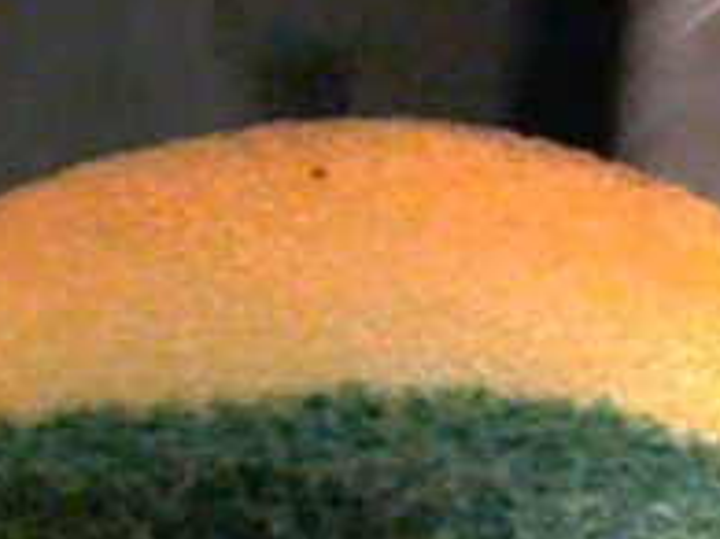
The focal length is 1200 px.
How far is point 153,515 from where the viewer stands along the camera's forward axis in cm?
5.6

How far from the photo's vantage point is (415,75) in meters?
0.191

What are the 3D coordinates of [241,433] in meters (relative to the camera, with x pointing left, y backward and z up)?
(0.006, -0.056, -0.008)

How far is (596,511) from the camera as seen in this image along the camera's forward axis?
60 millimetres

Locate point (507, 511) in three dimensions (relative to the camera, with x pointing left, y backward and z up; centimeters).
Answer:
(-0.7, -5.8, -1.2)

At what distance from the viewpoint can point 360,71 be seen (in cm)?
19.0

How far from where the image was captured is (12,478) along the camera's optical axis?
5.5 centimetres

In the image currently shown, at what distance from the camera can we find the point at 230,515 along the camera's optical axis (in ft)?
0.183

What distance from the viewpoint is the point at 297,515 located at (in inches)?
2.21

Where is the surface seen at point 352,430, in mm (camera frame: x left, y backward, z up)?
(0, -56, -8)

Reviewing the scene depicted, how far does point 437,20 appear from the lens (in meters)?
0.190

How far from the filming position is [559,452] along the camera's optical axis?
5.8cm
